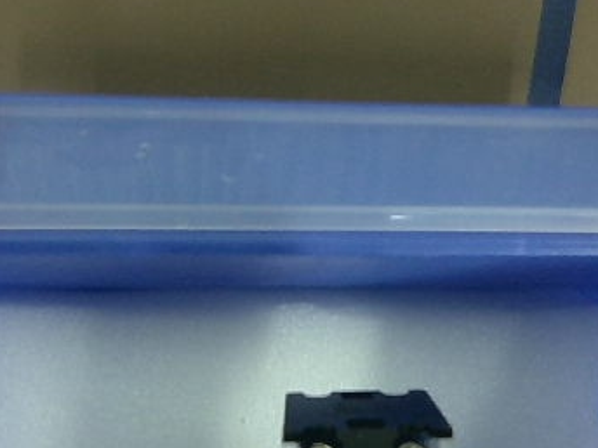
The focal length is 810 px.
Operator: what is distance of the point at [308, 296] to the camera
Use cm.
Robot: I'd say 20.6 cm.
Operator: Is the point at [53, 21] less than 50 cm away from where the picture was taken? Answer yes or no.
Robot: Yes
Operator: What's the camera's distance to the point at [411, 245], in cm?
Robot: Roughly 16.8 cm.
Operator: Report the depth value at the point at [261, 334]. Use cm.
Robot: Estimated at 20.5 cm.
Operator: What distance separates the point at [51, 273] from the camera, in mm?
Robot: Looks like 179 mm.
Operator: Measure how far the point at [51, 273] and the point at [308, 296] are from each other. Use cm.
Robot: That's roughly 6.4 cm.
